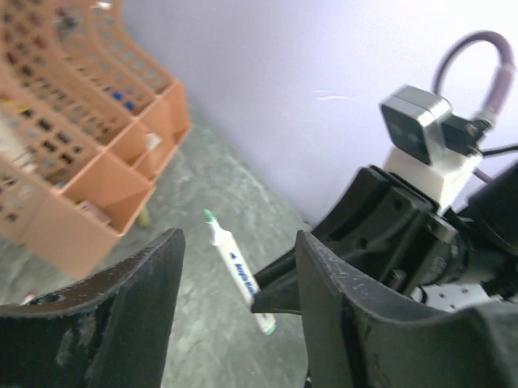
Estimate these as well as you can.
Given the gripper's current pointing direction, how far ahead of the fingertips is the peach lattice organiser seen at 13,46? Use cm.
29.3 cm along the approach axis.
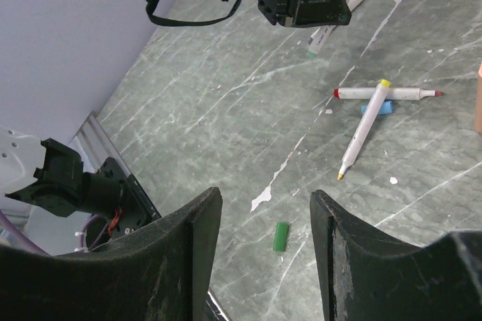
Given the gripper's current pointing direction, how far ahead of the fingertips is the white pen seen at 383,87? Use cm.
16.2 cm along the approach axis.
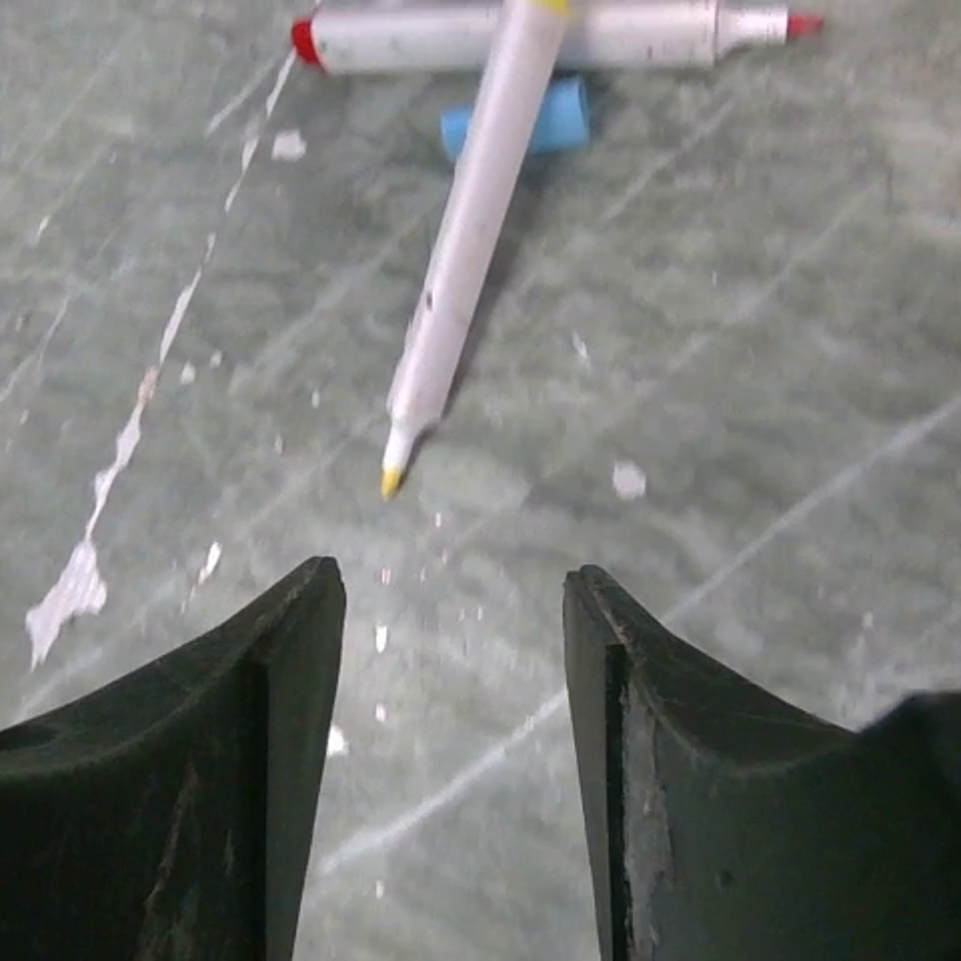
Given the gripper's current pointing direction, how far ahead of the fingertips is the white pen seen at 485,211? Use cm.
7.4 cm along the approach axis.
